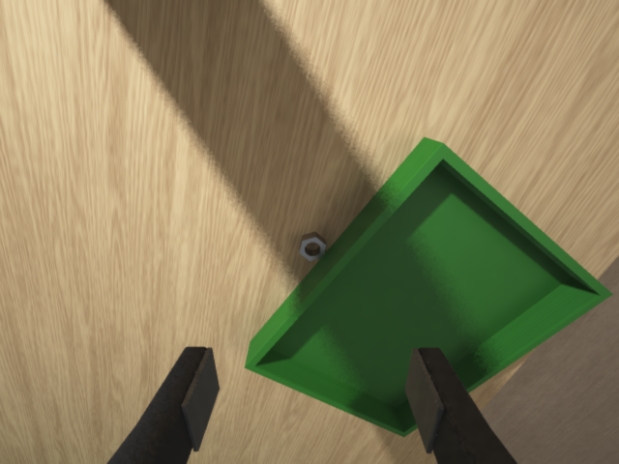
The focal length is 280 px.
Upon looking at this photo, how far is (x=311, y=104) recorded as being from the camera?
18.0 cm

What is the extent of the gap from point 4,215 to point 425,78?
1.043ft

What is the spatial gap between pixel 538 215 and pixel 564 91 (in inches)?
3.51

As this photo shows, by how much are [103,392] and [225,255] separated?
231mm

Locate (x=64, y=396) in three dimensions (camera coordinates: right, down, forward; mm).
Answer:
(-269, 181, 302)

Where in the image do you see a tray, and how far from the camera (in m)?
(422, 293), 0.247 m

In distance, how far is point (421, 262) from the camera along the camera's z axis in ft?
0.764

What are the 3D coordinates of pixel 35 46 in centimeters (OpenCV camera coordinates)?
(-16.2, -11.0, 16.3)

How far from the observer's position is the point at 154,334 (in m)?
0.265

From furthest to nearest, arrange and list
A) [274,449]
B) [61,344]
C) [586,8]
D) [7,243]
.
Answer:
[274,449] → [61,344] → [7,243] → [586,8]

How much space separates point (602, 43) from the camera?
16.9 cm

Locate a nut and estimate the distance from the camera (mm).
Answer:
(313, 252), 224 mm

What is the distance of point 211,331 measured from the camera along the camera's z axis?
265 millimetres

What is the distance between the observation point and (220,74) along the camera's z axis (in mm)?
172

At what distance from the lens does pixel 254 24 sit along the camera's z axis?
161mm

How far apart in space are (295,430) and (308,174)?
32.0 centimetres

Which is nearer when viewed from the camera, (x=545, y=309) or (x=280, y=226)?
(x=280, y=226)

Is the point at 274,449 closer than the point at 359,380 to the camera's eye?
No

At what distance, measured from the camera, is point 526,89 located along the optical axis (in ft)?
0.589
